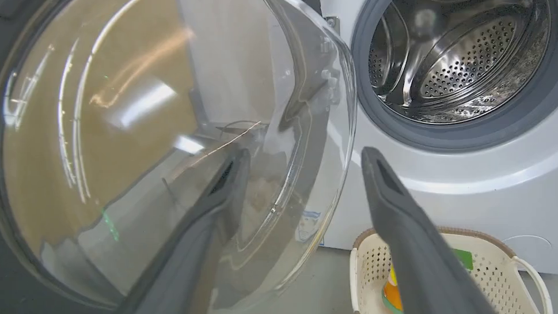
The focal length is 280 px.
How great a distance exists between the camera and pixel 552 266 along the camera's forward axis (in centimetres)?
53.3

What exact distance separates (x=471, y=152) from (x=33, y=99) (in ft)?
1.883

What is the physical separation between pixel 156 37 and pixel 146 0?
22 mm

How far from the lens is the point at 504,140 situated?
438mm

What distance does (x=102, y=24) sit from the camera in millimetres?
169

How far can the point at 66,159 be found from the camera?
17.4 centimetres

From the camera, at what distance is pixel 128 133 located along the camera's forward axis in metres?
0.188

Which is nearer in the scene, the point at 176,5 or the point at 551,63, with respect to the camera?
the point at 176,5

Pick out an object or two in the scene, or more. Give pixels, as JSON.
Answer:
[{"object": "glass", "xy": [163, 112]}]

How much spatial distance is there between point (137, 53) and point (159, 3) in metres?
0.036

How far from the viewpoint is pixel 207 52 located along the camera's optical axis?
0.197 metres

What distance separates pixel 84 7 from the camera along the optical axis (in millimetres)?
165

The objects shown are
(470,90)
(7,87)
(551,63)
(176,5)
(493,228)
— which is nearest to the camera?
(7,87)

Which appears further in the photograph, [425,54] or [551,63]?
[425,54]

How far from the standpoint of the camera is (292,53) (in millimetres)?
215

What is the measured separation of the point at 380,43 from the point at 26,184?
2.629ft

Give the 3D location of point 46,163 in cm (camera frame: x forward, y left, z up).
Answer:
(17.1, 13.2, -0.4)

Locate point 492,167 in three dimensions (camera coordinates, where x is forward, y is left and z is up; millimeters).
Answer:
(470, -388, -21)
